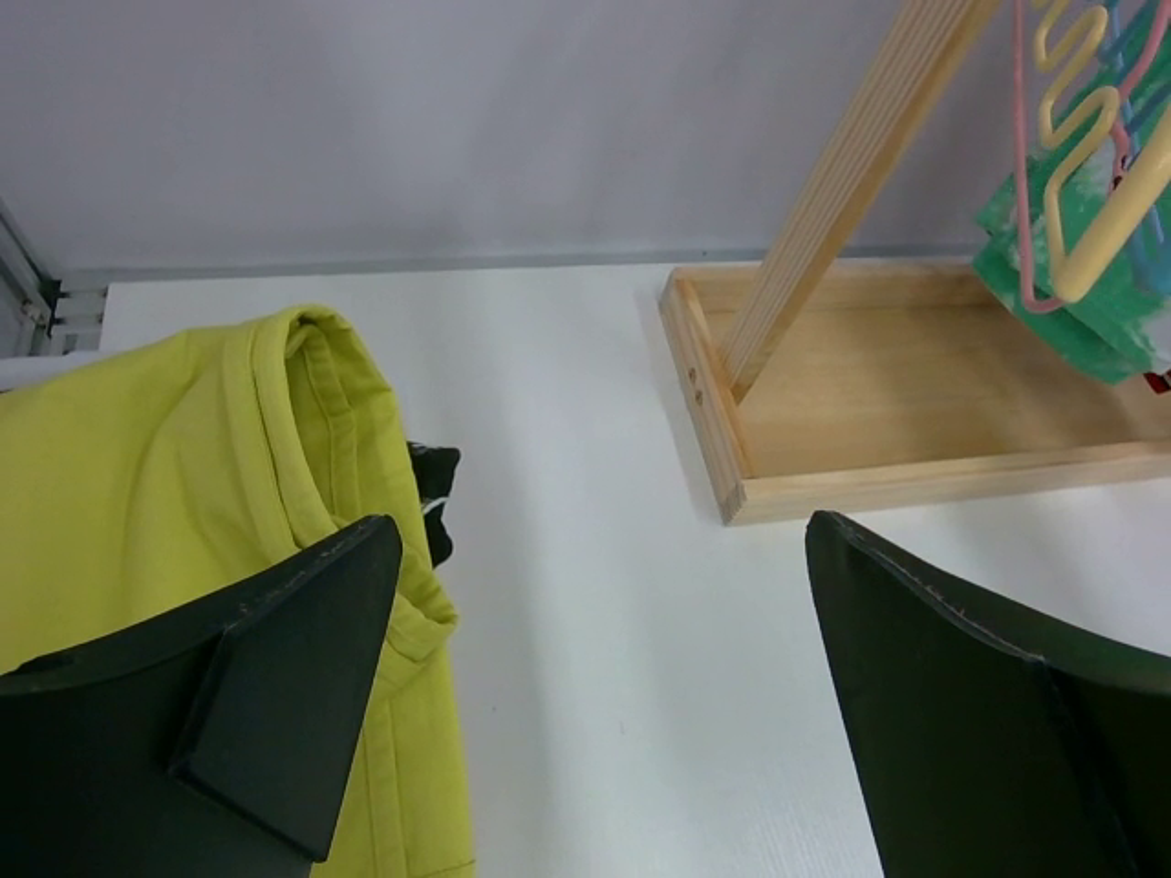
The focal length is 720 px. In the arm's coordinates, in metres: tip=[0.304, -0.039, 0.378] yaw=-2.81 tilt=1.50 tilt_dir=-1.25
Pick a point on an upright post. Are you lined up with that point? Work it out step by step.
Upright post: at (851, 183)
Where the gripper would land if lowered straight down: (510, 810)
Gap right in the image: about 0.159 m
Gap up in the image: about 0.289 m
Image right, in the arm's axes = (cos(yaw), sin(yaw)) = (cos(-2.81), sin(-2.81)) = (-0.946, -0.326)
Image up, in the arm's axes = (-sin(yaw), cos(yaw)) = (0.326, -0.946)
Move = gap right * image right + gap up * image up = 0.159 * (-0.946, -0.326) + 0.289 * (0.326, -0.946) = (-0.056, -0.325) m
Target = tip + move = (0.304, -0.039) + (-0.056, -0.325) = (0.248, -0.364) m
Length of the move = sqrt((-0.056)^2 + (-0.325)^2) = 0.330 m
Lined up (within 0.02 m)? 0.330 >= 0.02, so no
